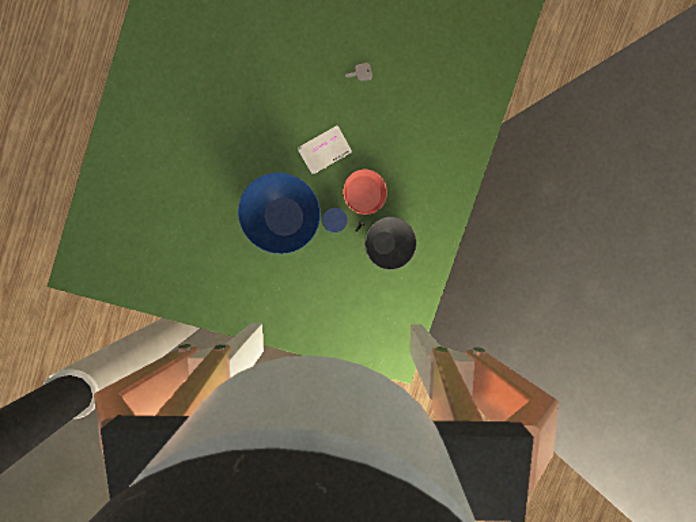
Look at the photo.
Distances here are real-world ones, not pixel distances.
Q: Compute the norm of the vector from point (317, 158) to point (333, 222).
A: 4.9 inches
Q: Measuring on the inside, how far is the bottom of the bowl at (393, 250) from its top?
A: 1.9 inches
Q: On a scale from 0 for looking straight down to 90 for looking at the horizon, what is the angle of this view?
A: 8 deg
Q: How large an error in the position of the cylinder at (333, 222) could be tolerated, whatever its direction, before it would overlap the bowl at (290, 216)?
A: 0.5 inches
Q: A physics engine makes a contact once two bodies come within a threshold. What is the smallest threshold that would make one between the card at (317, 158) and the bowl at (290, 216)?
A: 2.0 inches
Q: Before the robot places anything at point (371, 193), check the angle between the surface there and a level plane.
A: 0 deg
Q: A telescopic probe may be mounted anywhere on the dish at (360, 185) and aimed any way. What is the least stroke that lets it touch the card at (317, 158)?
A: 1.6 inches
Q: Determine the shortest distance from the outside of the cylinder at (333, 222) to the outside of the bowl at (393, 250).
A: 1.5 inches
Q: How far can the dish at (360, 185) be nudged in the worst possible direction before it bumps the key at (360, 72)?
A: 6.4 inches
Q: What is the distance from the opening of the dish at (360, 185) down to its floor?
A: 0.7 inches
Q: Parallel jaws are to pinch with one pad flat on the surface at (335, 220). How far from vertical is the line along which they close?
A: 0 deg
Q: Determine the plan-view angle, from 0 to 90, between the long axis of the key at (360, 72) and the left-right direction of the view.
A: 14 deg
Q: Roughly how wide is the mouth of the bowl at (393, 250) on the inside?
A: 3.6 inches
